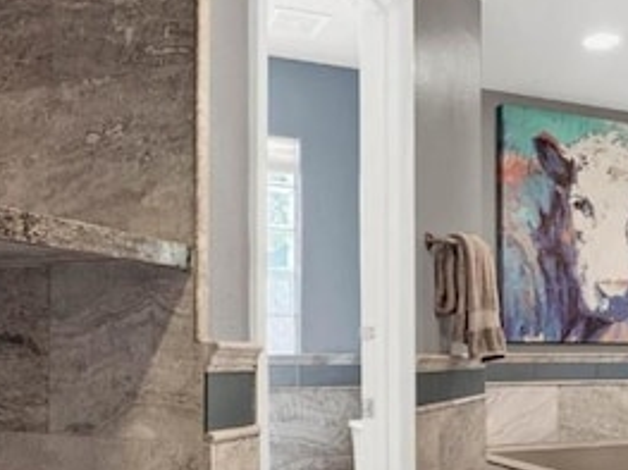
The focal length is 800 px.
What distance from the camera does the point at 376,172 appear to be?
2.38 m

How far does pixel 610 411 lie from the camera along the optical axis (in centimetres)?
433

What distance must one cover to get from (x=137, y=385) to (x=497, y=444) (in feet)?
11.0

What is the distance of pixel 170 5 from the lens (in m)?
1.05

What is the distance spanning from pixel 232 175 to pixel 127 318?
1.11 feet

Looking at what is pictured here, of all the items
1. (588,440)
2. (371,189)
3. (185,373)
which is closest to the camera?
(185,373)

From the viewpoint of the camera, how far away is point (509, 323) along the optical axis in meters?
4.19

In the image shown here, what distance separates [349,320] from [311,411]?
57 centimetres

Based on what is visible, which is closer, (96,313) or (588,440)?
(96,313)

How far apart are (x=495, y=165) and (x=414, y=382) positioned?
2.25 m

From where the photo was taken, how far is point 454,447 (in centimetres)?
275

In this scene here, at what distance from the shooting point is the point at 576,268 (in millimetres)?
4363

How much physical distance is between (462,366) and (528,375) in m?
1.52

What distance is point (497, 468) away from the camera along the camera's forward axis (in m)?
3.29

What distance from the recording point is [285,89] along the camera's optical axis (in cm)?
408

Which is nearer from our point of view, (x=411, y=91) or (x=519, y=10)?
(x=411, y=91)

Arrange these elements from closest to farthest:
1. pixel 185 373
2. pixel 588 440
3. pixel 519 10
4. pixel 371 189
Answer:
pixel 185 373 → pixel 371 189 → pixel 519 10 → pixel 588 440

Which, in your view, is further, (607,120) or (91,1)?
(607,120)

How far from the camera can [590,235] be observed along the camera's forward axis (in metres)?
4.41

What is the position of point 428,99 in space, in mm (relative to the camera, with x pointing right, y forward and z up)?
(382, 2676, 436)

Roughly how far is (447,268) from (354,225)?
1378 mm

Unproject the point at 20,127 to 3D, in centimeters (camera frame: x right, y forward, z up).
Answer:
(-39, 114, 14)

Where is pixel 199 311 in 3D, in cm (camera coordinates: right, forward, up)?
(-14, 99, -10)
